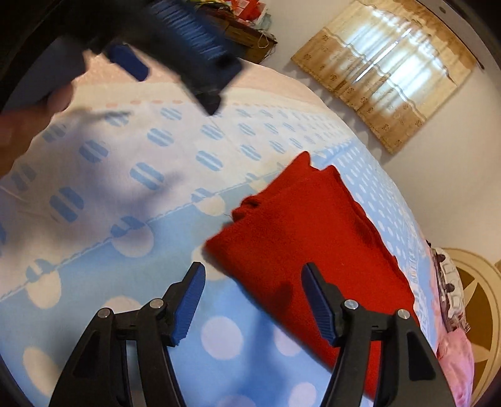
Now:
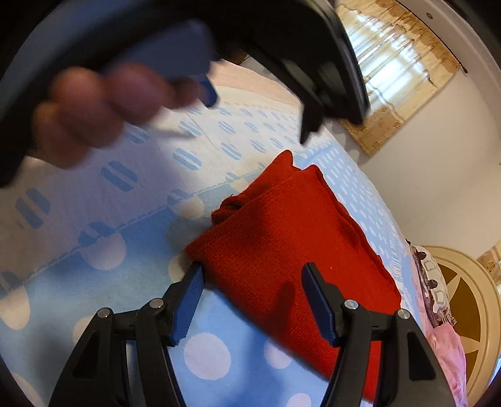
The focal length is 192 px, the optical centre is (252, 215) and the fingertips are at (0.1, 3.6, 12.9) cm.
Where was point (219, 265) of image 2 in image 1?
[236, 258]
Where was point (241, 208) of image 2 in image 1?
[258, 207]
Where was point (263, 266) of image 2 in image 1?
[276, 260]
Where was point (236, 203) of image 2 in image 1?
[254, 202]
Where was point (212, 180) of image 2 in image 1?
[233, 180]
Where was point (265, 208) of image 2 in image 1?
[281, 207]
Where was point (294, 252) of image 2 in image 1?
[307, 248]
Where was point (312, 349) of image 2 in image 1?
[319, 341]
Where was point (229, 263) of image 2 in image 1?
[245, 256]
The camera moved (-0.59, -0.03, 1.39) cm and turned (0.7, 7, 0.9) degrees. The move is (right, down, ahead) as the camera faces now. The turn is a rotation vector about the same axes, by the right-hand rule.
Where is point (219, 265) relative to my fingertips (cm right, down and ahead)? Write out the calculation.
In image 1: (236, 258)
Lens distortion: small
Without the rotation = (236, 258) rotated by (-0.7, -7, -0.9) degrees = (213, 262)
Shift in x = 213 − 219 = -6 px, too small to triangulate
Estimated depth ≈ 11.5 cm
Right of the camera = (x − centre x) × depth / focal length = (219 − 252) × 11.5 / 192 = -2.0 cm
Down from the camera = (y − centre y) × depth / focal length = (265 − 215) × 11.5 / 192 = 3.0 cm
From the fingertips = (right, down, depth) − fingertips = (-2.0, 3.0, 11.5) − (0.1, 3.6, 12.9) = (-2.1, -0.6, -1.4) cm
Would closing now pinch that exact spot? maybe
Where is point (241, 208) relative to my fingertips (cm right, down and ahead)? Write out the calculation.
In image 1: (258, 207)
Lens distortion: small
Without the rotation = (258, 207) rotated by (-0.7, -7, -0.9) degrees = (234, 209)
Shift in x = 234 − 241 = -7 px, too small to triangulate
Estimated depth ≈ 14.4 cm
Right of the camera = (x − centre x) × depth / focal length = (241 − 252) × 14.4 / 192 = -0.8 cm
Down from the camera = (y − centre y) × depth / focal length = (208 − 215) × 14.4 / 192 = -0.5 cm
From the fingertips = (right, down, depth) − fingertips = (-0.8, -0.5, 14.4) − (0.1, 3.6, 12.9) = (-0.9, -4.1, 1.5) cm
Would closing now pinch that exact spot? no
